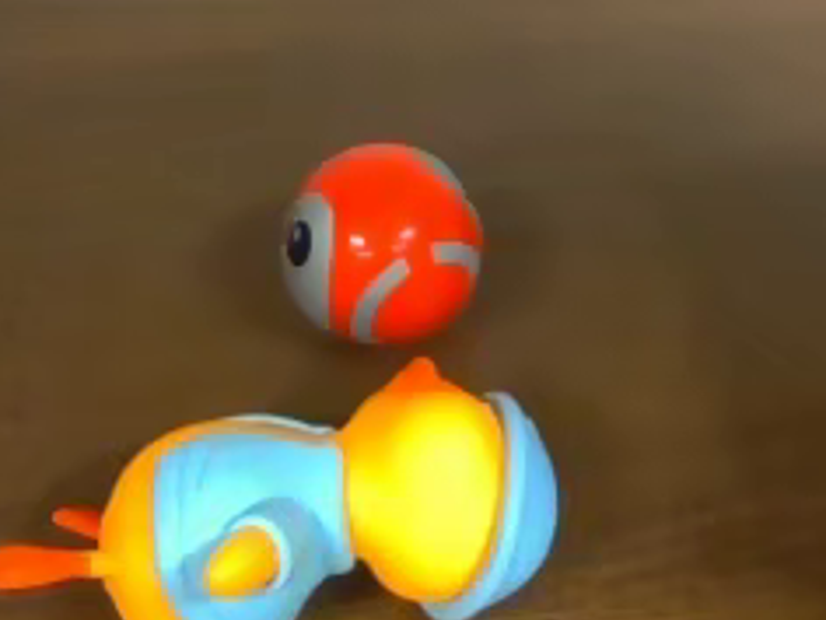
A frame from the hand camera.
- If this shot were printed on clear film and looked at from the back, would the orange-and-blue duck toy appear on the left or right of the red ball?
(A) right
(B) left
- A
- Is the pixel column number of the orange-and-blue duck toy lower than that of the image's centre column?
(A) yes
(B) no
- A
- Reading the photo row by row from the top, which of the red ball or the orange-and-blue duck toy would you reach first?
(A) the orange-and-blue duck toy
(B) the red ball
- B
